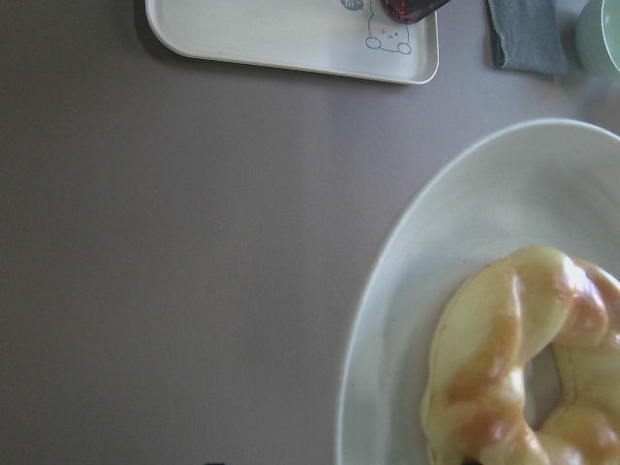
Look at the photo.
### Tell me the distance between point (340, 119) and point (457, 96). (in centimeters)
16.9

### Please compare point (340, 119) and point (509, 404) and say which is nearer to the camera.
point (509, 404)

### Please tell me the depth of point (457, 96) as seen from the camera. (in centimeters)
52.6

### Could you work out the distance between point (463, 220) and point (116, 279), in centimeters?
27.4

